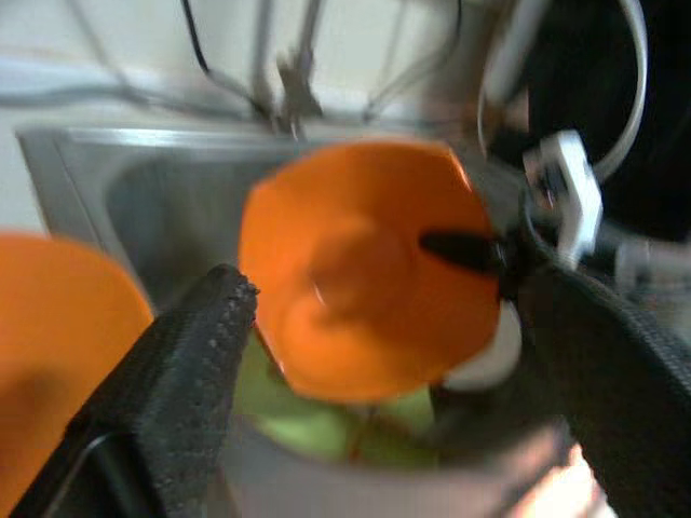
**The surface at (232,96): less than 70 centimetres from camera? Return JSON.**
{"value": true}

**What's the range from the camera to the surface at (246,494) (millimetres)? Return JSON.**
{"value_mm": 151}

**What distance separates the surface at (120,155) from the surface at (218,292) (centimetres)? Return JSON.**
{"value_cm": 32.1}

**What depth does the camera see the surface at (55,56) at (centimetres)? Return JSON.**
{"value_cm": 38.5}

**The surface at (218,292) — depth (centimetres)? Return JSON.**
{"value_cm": 8.5}

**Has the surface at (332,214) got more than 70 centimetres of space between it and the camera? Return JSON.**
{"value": false}

